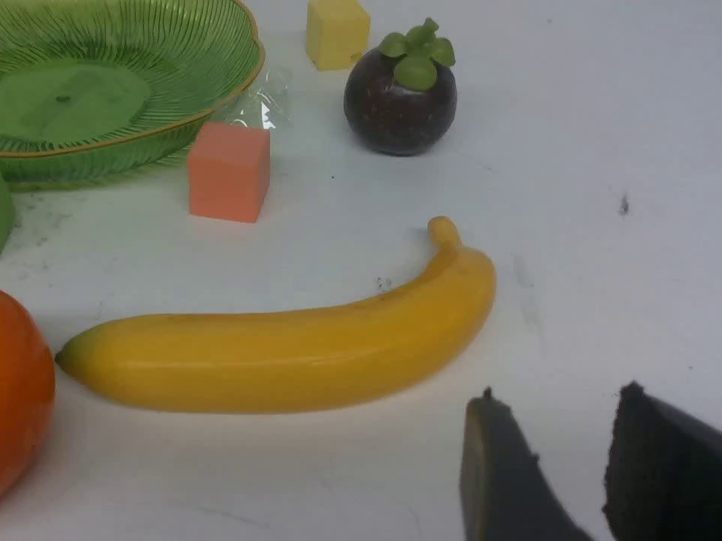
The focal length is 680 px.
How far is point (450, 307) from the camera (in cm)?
27.8
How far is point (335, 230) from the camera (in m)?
0.36
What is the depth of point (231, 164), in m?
0.34
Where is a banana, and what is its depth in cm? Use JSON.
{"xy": [282, 350], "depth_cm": 25.5}
